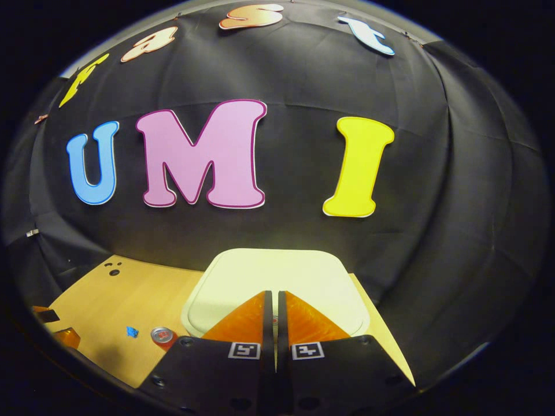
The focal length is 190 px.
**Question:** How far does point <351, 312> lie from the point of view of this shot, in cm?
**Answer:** That's 16.5cm.

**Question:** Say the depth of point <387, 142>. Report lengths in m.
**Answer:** The camera is 0.401m from point <387, 142>.

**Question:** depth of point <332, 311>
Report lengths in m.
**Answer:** Maybe 0.169m.

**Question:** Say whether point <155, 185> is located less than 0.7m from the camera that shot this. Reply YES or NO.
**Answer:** YES.

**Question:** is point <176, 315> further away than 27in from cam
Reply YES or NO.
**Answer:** NO.

